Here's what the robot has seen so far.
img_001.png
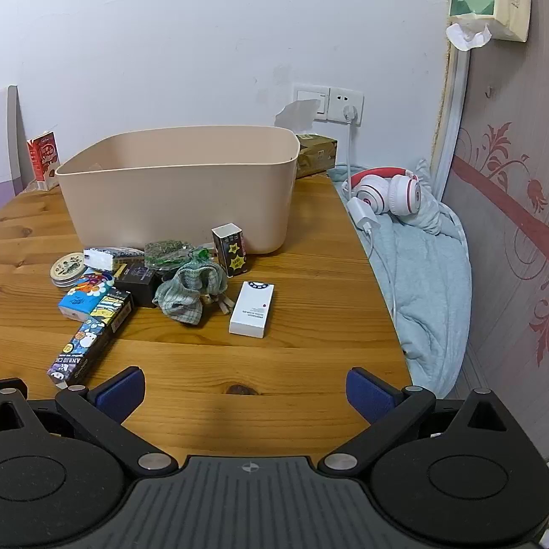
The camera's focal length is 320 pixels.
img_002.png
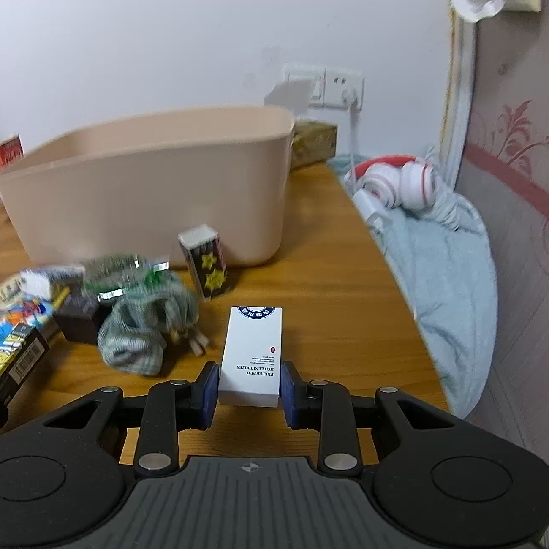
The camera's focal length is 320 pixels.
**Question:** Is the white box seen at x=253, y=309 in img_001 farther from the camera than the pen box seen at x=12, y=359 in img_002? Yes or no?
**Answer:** Yes

